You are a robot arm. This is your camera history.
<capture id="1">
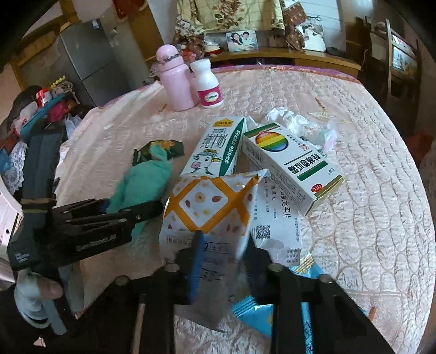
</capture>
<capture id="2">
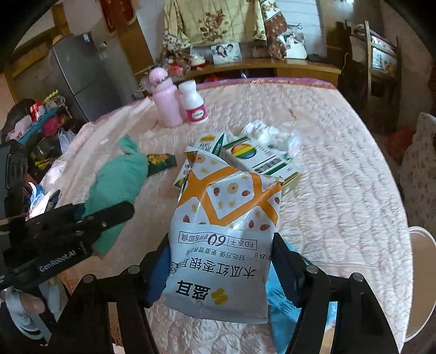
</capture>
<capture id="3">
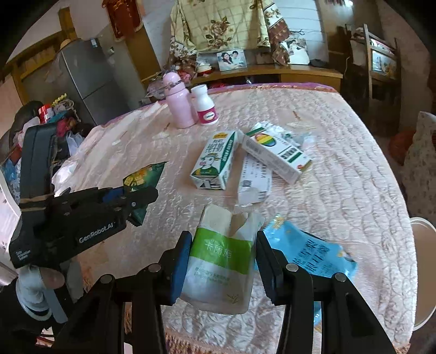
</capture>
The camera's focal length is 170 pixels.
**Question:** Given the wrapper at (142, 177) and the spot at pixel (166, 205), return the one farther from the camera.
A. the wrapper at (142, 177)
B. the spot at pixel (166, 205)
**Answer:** B. the spot at pixel (166, 205)

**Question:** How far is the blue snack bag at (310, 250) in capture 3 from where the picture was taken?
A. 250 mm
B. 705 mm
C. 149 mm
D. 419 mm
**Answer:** C. 149 mm

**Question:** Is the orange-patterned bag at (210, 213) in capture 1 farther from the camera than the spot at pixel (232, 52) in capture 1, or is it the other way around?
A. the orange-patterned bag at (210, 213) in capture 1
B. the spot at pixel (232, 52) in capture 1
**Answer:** B. the spot at pixel (232, 52) in capture 1

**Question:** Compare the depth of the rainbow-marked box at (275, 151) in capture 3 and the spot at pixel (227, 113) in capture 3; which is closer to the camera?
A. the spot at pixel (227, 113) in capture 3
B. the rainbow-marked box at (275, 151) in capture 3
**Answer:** B. the rainbow-marked box at (275, 151) in capture 3

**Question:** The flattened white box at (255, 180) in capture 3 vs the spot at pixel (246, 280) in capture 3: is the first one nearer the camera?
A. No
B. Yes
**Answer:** A. No

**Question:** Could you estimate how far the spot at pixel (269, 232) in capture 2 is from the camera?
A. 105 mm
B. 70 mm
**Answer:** A. 105 mm

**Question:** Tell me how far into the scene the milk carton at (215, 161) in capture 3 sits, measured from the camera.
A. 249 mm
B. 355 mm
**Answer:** A. 249 mm

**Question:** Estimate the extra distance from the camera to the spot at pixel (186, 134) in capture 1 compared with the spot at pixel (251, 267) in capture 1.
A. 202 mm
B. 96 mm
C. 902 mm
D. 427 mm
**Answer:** A. 202 mm

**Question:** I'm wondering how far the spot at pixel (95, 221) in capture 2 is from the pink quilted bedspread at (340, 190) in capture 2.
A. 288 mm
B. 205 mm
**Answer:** A. 288 mm

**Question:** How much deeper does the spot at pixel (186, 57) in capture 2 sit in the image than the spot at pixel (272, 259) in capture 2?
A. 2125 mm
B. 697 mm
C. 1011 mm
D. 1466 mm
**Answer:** C. 1011 mm

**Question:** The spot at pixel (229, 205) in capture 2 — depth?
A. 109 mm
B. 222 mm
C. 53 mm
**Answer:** A. 109 mm

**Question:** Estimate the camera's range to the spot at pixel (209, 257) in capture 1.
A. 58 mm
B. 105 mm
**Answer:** B. 105 mm

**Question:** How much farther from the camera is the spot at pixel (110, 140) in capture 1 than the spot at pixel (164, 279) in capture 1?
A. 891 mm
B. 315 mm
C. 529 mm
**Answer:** B. 315 mm

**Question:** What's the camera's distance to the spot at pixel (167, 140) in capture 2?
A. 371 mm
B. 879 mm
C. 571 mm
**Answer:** A. 371 mm

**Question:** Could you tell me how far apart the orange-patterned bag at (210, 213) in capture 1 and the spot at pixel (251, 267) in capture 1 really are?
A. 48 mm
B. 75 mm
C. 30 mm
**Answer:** A. 48 mm

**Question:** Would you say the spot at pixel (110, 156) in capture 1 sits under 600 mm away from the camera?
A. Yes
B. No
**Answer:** A. Yes

